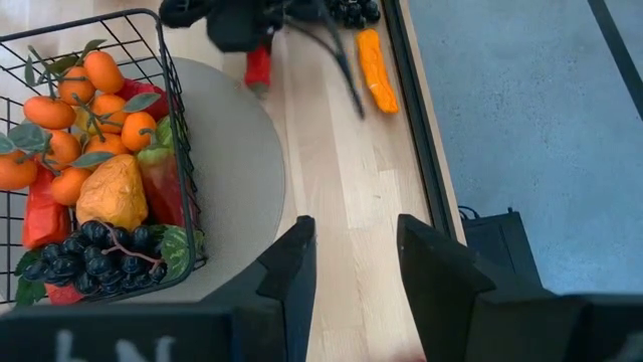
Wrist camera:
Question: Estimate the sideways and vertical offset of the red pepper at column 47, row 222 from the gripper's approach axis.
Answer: Shift 298 millimetres left and 104 millimetres down.

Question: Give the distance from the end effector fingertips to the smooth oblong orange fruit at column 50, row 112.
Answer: 399 millimetres, roughly.

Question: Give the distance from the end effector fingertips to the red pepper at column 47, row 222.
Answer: 375 millimetres, roughly.

